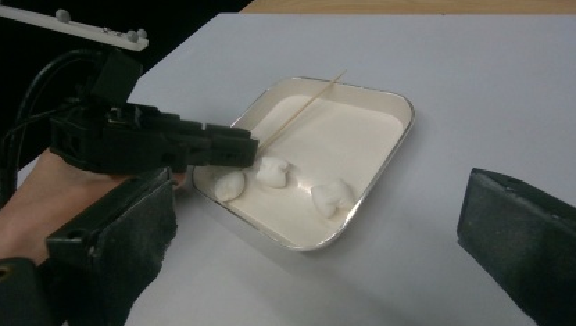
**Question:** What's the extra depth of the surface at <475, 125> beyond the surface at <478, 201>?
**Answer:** approximately 5 inches

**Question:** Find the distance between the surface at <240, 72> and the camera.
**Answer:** approximately 15 inches

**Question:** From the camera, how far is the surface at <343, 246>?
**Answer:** approximately 8 inches

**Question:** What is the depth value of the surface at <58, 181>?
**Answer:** approximately 8 inches

